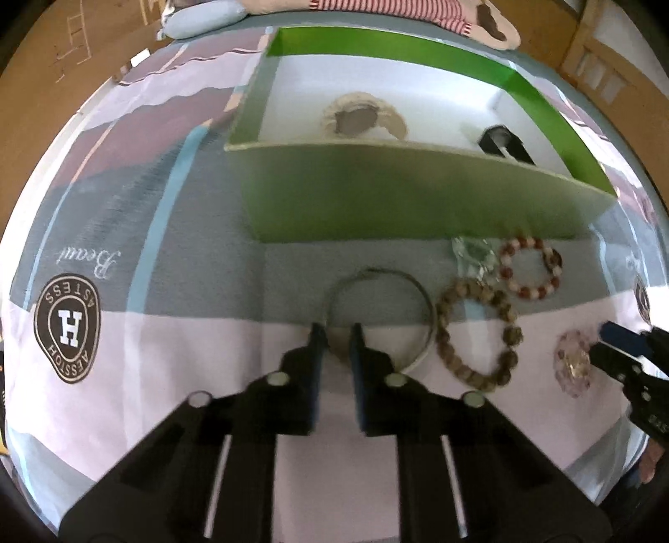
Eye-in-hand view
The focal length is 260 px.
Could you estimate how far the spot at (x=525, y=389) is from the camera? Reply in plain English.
The distance between the lens and the spot at (x=525, y=389) is 115 millimetres.
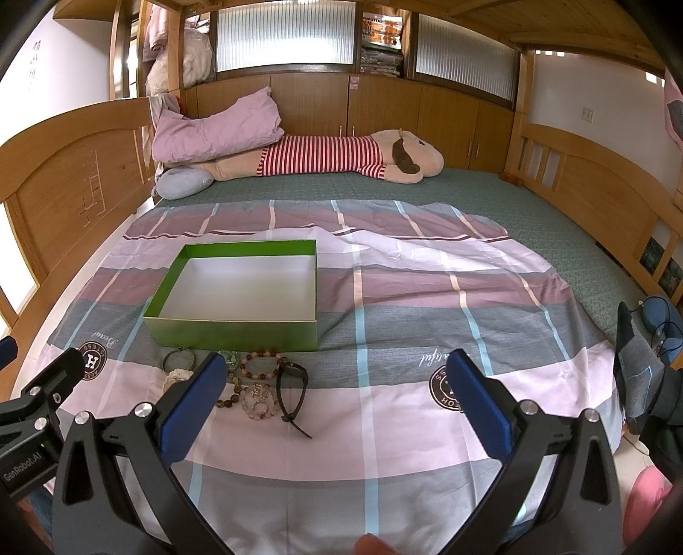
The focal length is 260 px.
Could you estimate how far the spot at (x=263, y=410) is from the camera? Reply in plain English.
The distance between the lens and the spot at (x=263, y=410) is 305 millimetres.
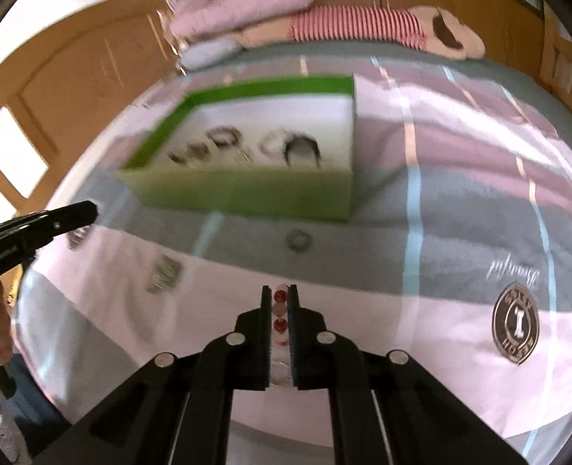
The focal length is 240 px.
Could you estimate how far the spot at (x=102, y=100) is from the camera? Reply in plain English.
The distance between the lens and the spot at (x=102, y=100) is 456 millimetres.
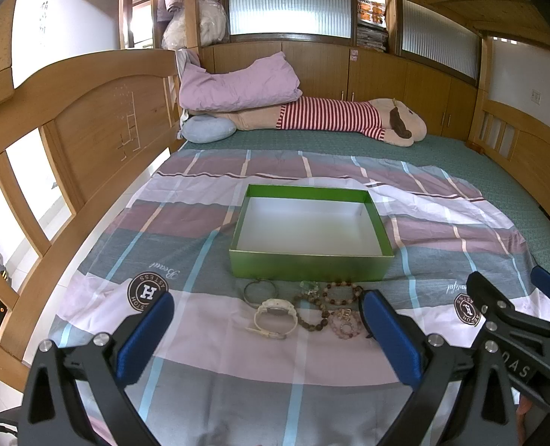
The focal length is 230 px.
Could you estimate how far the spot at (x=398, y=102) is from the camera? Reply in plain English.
The distance between the lens and the spot at (x=398, y=102) is 994 millimetres.
